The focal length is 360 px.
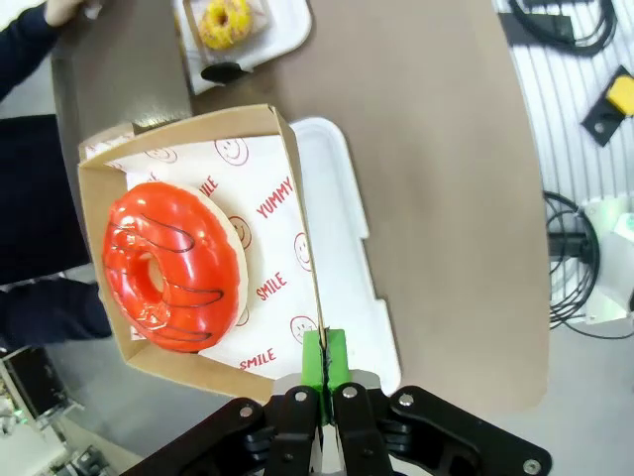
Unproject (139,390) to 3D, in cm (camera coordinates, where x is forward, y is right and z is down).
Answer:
(269.1, -154.4, 129.5)

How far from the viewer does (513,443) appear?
0.238 feet

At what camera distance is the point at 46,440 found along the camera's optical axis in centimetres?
394.0

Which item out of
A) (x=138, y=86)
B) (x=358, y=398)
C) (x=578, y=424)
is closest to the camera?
(x=358, y=398)

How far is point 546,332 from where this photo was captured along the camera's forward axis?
1.527ft

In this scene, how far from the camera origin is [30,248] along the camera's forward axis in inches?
22.16

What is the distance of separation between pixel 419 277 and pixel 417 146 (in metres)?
0.191

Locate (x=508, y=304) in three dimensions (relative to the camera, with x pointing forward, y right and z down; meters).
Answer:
(0.478, 0.289, 0.094)

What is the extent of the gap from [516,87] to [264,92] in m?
0.369

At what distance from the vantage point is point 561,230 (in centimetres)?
52.6

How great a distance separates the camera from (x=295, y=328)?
0.571 feet

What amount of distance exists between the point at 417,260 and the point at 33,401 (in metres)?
5.238

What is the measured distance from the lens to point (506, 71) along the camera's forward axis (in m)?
0.386

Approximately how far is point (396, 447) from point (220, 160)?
0.139 metres

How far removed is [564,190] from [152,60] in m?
0.646

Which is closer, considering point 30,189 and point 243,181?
point 243,181

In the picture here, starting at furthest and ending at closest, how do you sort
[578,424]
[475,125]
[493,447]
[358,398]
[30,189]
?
[578,424] → [30,189] → [475,125] → [358,398] → [493,447]

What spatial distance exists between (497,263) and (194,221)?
44.9 cm

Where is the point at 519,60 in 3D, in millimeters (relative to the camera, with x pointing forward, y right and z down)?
(483, 345, -306)

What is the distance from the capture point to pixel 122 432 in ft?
10.645

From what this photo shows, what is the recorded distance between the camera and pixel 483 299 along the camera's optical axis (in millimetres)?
491

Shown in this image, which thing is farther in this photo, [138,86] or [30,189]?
[30,189]

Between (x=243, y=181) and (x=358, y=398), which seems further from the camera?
(x=243, y=181)
